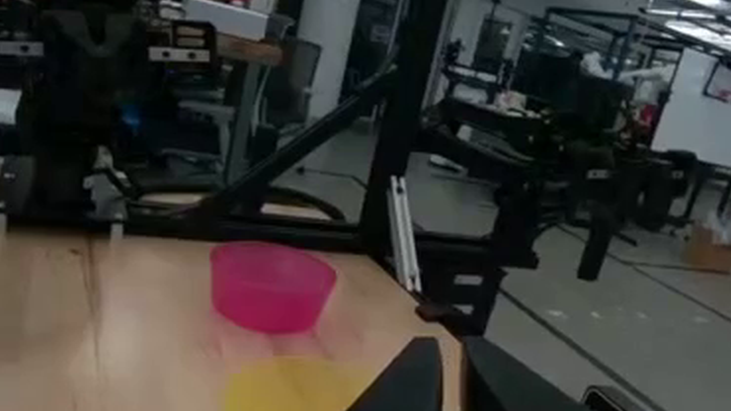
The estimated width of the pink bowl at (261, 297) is 108 millimeters.
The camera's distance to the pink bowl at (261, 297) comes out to 554 millimeters.
